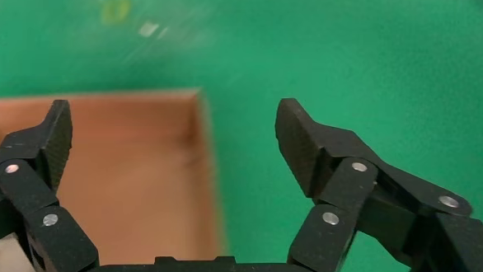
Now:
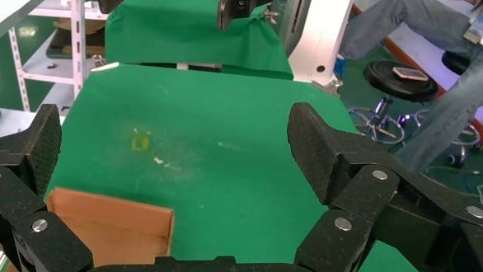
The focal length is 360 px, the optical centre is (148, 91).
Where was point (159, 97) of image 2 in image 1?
out of view
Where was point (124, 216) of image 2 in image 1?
[116, 119]
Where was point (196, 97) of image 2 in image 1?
out of view
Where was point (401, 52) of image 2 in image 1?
out of view
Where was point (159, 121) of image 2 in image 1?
out of view
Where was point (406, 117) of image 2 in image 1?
out of view
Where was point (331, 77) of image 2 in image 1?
out of view
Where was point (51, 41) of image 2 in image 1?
out of view
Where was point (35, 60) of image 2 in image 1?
out of view
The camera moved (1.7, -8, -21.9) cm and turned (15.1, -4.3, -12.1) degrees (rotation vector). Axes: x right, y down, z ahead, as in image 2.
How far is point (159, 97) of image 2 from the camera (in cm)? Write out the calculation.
Same point in image 1: out of view, so can't triangulate
Estimated depth ≈ 79.6 cm
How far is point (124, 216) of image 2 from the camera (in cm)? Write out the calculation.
Same point in image 1: (116, 119)
Lens distortion: small
Without the rotation = (116, 119) rotated by (-15.1, 4.3, 12.1) degrees = (126, 213)
Disparity in y = 213 - 216 = -3 px, too small to triangulate
Estimated depth ≈ 50.2 cm
